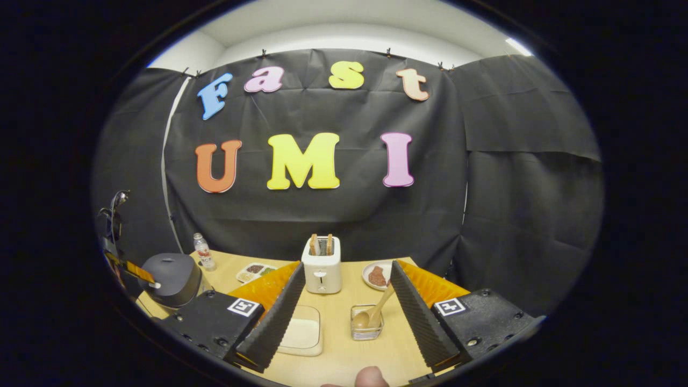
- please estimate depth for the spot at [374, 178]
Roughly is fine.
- Approximately 840 millimeters.
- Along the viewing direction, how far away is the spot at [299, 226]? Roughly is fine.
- Estimated at 820 millimeters.
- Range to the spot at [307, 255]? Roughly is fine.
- Close to 531 millimeters.
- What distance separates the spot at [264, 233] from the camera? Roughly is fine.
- Somewhere near 799 millimeters.
